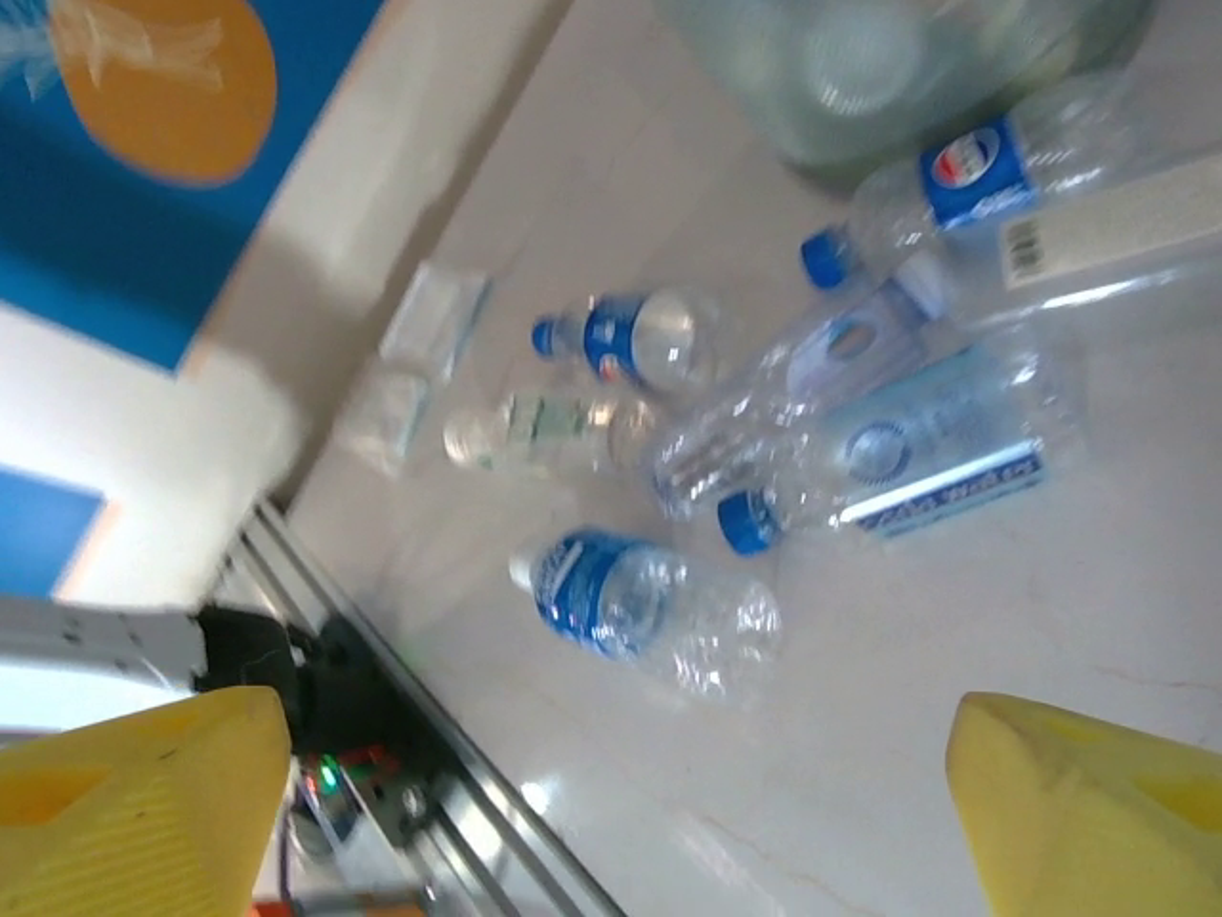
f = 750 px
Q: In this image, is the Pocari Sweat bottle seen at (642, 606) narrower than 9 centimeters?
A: Yes.
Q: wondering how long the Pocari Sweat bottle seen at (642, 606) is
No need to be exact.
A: Approx. 15 centimeters.
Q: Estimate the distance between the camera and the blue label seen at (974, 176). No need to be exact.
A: Approx. 34 centimeters.
